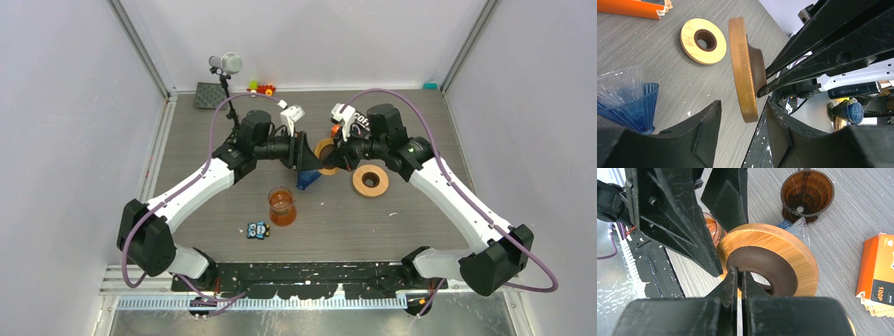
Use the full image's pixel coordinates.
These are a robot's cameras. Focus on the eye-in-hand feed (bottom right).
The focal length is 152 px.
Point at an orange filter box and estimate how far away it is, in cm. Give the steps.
Position in the image: (877, 273)
Edge pixels: (875, 236), (875, 301)
Size in pixels = 301 - 236 = 65 px
True size ~ 13.1 cm
Depth = focal length * true size / size in pixels = 152 * 13.1 / 65 = 30.6 cm
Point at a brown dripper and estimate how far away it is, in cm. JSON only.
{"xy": [807, 194], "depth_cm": 36.1}
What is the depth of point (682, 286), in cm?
42.1
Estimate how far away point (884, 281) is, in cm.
28.2
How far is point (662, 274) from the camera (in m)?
0.44
